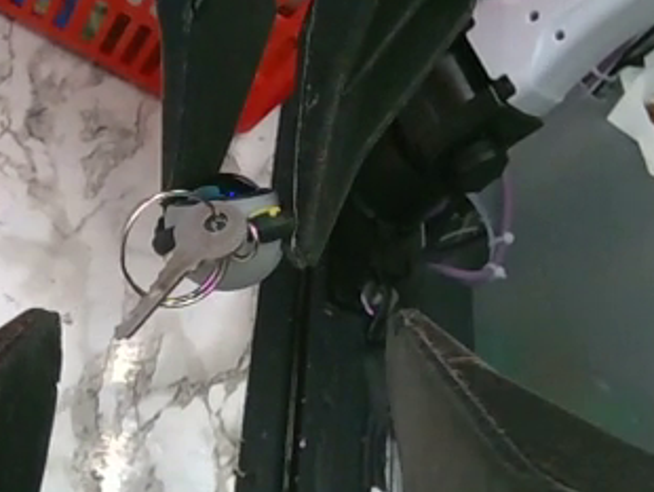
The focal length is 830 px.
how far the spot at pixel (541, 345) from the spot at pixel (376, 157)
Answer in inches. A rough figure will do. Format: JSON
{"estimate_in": 8}
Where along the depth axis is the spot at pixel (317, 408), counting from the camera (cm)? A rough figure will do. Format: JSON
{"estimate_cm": 49}
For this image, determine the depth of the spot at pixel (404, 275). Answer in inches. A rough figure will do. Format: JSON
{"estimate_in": 22}
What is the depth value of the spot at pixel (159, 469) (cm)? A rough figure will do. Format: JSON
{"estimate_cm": 42}
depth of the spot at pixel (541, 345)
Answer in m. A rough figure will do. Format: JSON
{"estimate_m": 0.61}
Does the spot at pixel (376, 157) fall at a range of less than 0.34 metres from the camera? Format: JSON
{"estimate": false}
